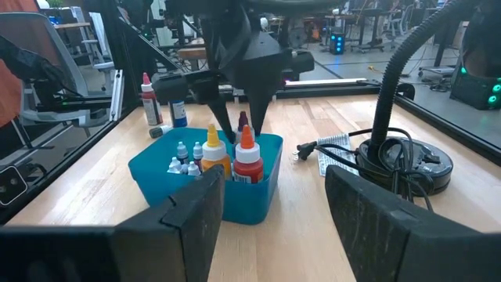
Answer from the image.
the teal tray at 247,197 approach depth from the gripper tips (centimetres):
14.3
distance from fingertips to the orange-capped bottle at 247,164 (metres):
0.162
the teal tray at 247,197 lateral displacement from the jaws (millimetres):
left 16
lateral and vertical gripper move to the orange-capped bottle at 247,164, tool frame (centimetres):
left 1.6 / down 6.2
